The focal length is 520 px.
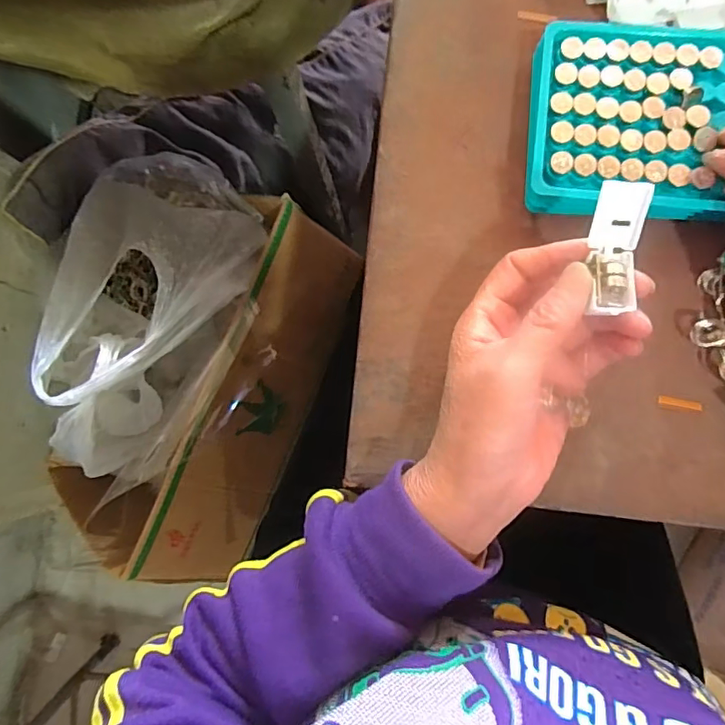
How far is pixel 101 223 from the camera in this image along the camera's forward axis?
1.550 feet

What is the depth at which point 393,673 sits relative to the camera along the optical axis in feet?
0.74

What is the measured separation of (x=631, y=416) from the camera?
0.894 ft

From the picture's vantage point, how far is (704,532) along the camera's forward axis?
34.78 inches

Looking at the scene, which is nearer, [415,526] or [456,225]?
[415,526]

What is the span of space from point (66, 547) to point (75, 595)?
94 millimetres

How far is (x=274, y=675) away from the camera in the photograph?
24.6 cm

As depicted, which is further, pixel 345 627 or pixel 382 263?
pixel 382 263

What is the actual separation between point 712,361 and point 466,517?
0.16 metres

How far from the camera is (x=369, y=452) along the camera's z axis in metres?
0.28

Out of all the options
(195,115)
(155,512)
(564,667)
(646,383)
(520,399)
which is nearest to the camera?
(520,399)

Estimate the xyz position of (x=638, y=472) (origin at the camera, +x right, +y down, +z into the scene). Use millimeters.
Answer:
(144, 58, 271)

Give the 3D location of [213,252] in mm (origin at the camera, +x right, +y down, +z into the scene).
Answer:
(-130, -96, 452)

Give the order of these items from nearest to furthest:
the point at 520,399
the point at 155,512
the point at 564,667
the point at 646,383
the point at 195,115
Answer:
1. the point at 520,399
2. the point at 564,667
3. the point at 646,383
4. the point at 155,512
5. the point at 195,115

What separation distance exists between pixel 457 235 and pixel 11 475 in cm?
65.0

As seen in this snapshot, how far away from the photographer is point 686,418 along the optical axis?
27.1cm

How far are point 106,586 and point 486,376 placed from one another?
1.11 meters

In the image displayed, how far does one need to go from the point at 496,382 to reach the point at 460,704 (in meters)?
0.14

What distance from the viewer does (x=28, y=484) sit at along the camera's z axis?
681 millimetres

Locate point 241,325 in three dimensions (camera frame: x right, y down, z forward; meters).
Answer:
(-0.123, -0.038, 0.527)

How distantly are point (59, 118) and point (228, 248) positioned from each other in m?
0.85

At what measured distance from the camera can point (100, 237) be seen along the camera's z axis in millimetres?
454

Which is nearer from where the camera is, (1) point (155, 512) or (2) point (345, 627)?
(2) point (345, 627)
